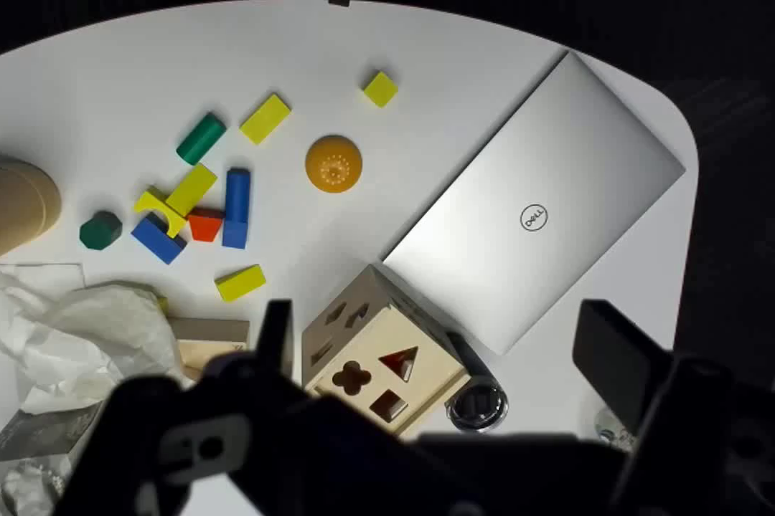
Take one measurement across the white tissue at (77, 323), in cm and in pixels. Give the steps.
True span ≈ 21.8 cm
Edges: (0, 349), (156, 298)
Apparent span = √((156 - 0)² + (349 - 298)²) = 164 px
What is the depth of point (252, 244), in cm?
69.7
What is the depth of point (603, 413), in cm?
80.9
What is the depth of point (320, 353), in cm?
64.2
